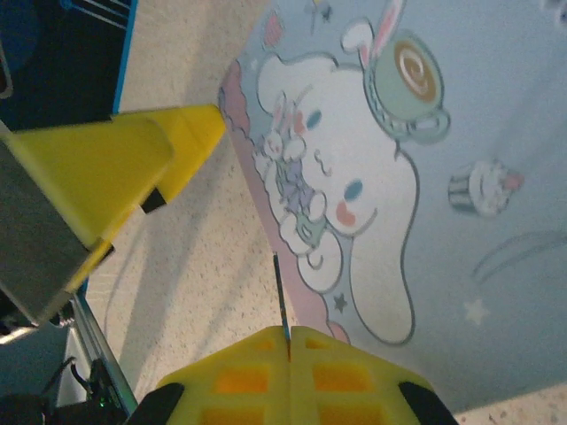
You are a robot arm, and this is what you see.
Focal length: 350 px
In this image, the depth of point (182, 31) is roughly 42 cm.
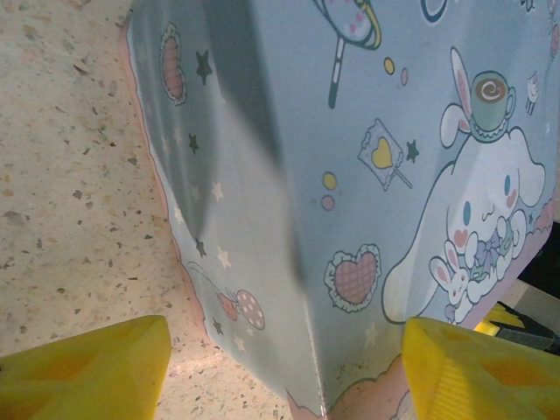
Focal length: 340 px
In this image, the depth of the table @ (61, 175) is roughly 10 cm.
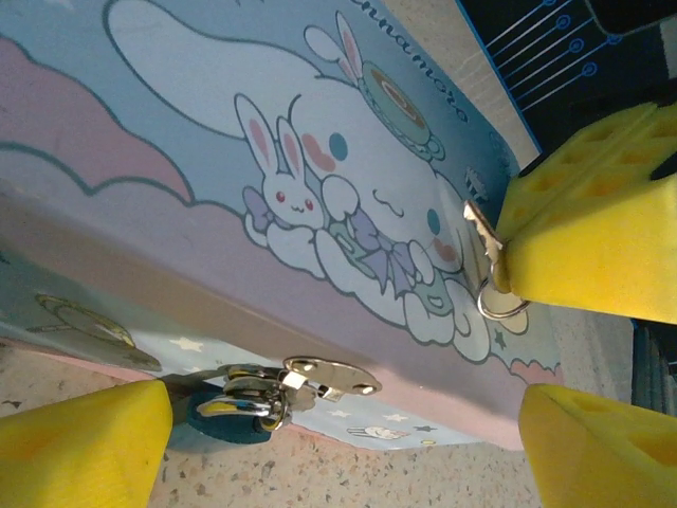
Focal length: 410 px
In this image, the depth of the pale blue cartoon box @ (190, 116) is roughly 7 cm.
